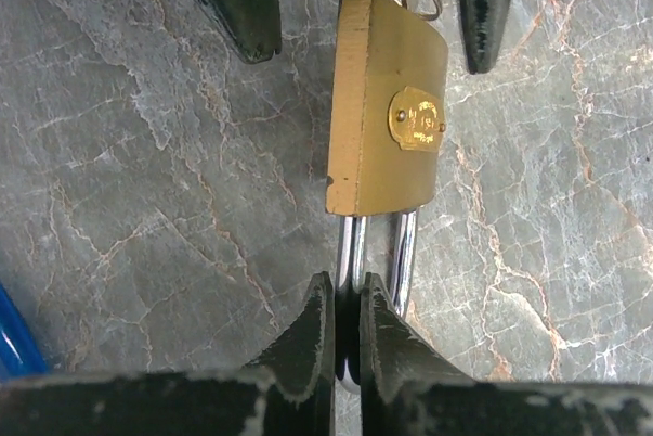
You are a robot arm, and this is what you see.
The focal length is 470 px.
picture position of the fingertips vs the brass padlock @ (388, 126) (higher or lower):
lower
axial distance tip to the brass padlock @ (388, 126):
1.1 cm
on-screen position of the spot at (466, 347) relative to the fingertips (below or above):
below
